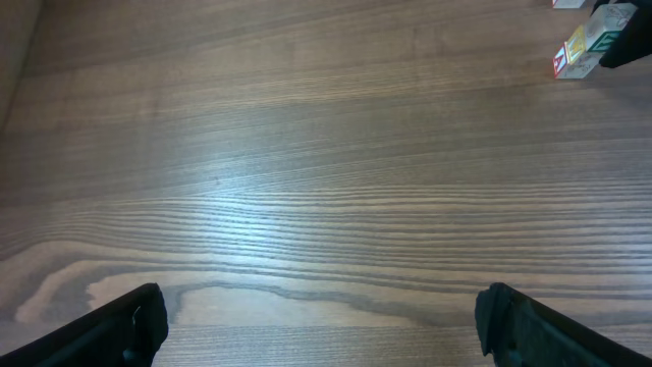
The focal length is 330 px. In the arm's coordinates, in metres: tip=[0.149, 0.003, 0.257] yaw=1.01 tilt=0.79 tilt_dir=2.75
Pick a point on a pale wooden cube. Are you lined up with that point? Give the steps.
Pale wooden cube: pixel (612, 15)
Going straight down, the gripper lands at: (367, 297)
Gap right in the picture ≈ 0.241 m
Gap up in the picture ≈ 0.250 m
Picture right, in the arm's axes = (cos(yaw), sin(yaw)) = (cos(1.01), sin(1.01)) = (0.532, 0.847)
Picture up, in the arm's axes = (-sin(yaw), cos(yaw)) = (-0.847, 0.532)
Move = gap right × picture right + gap up × picture up = 0.241 × (0.532, 0.847) + 0.250 × (-0.847, 0.532) = (-0.084, 0.337) m
Goal = tip + move = (0.149, 0.003) + (-0.084, 0.337) = (0.065, 0.340) m
Length of the move = √((-0.084)² + 0.337²) = 0.347 m
Lined up (within 0.02 m)? 0.347 ≥ 0.02, so no
